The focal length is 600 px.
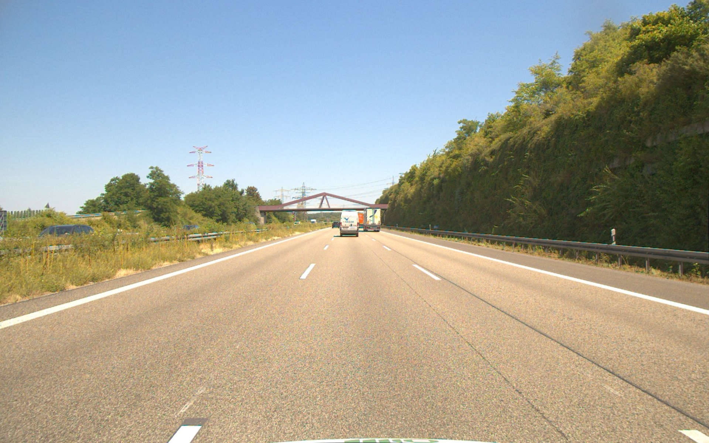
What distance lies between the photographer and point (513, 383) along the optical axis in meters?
5.76

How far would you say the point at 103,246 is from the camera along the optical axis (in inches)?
725

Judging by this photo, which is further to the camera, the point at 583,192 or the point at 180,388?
the point at 583,192

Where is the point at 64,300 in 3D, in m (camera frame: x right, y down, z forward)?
(-5.53, 1.47, 11.15)

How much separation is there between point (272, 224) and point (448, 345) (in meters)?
56.2

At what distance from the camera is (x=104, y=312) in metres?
9.92

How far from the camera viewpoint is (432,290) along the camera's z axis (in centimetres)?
1356

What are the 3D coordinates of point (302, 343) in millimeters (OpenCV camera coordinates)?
(-726, 1521, 7542)

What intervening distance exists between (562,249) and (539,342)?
2581cm

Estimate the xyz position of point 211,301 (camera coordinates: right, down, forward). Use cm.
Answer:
(-283, 152, 1133)

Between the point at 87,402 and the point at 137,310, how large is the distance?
5353 mm

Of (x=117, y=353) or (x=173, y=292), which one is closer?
(x=117, y=353)

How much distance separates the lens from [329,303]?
11.2m

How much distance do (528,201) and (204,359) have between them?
3739 cm

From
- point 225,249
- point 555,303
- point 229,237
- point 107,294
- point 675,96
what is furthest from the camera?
point 229,237

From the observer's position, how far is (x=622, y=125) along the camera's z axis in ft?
96.7

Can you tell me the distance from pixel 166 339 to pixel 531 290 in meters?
8.70

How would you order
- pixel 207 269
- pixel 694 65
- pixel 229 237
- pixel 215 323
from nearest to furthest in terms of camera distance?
1. pixel 215 323
2. pixel 207 269
3. pixel 694 65
4. pixel 229 237

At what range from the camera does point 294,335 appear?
26.3 ft

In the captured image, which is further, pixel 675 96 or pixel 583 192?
pixel 583 192

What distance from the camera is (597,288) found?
14.0m

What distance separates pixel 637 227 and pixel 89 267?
21.2 metres

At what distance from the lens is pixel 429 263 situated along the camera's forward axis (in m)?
22.6
